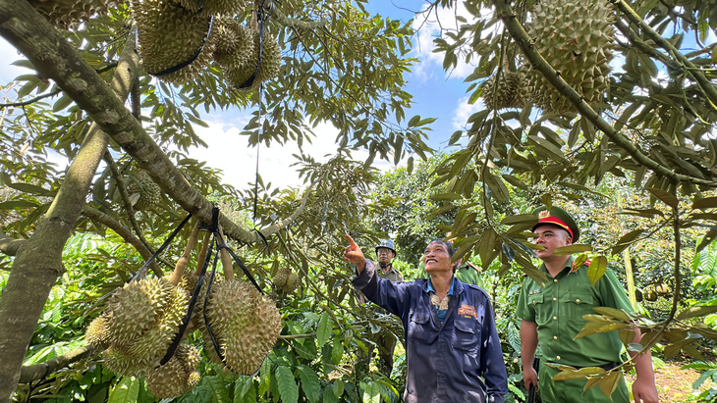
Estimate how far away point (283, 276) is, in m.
2.387
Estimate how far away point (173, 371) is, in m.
1.049
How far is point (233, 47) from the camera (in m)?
1.438
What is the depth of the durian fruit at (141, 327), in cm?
94.4
